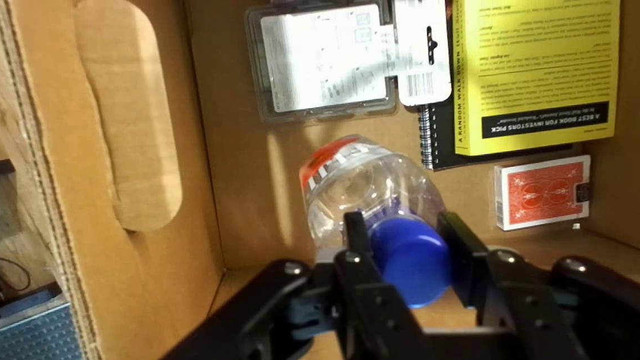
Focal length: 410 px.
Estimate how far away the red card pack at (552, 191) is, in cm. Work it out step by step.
Real size ≈ 9.5 cm
Edge pixels: (496, 199), (588, 187)
Size in pixels = √((588 − 496)² + (199 − 187)²) = 93 px
Distance = focal length × real size / size in pixels = 410 × 9.5 / 93 = 41.9 cm
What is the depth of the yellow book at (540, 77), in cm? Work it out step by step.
Real size ≈ 14.4 cm
Edge pixels: (455, 77), (617, 77)
Size in pixels = 617 − 455 = 162 px
Distance = focal length × real size / size in pixels = 410 × 14.4 / 162 = 36.4 cm
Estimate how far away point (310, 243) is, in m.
0.421
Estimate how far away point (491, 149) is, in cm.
37.6
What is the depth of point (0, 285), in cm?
124.6
